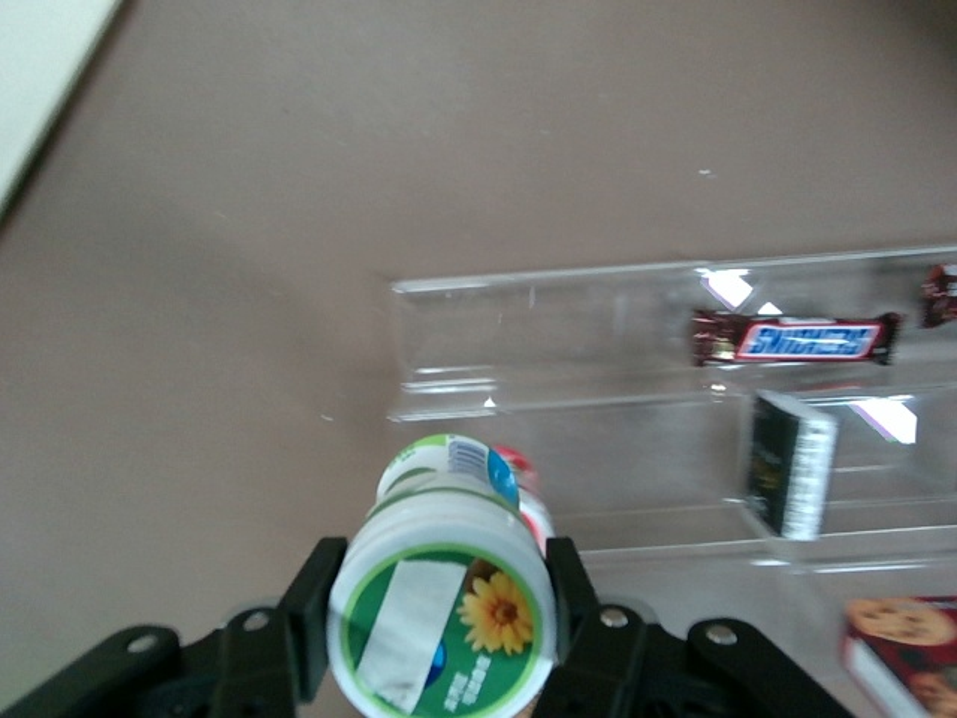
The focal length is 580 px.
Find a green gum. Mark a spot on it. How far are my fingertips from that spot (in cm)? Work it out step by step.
Where the fingertips would meet: pixel (449, 558), depth ≈ 15.5 cm
Green gum: pixel (441, 605), depth ≈ 12.7 cm
Ahead = object depth - fingertip depth = 12.7 - 15.5 = -2.8 cm
Right of the fingertips ≈ 0.0 cm
Down from the fingertips ≈ 0.1 cm
Distance = √(ahead² + right² + down²) = √((-2.8)² + 0.0² + 0.1²) = 2.8 cm
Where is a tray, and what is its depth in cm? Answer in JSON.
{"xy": [38, 77], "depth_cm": 41.5}
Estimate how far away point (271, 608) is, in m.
0.110
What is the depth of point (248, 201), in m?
0.432
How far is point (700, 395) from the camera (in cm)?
45.2
